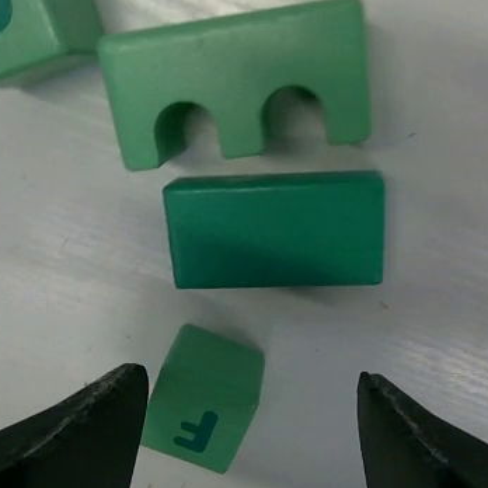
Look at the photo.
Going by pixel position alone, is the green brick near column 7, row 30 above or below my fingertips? The green brick near column 7, row 30 appears above the fingertips in the frame.
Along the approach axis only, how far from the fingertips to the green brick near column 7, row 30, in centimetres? 4.3cm from the fingertips.
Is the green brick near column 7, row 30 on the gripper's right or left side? Confirmed: left.
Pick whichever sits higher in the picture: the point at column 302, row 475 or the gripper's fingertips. The gripper's fingertips are higher in the picture.
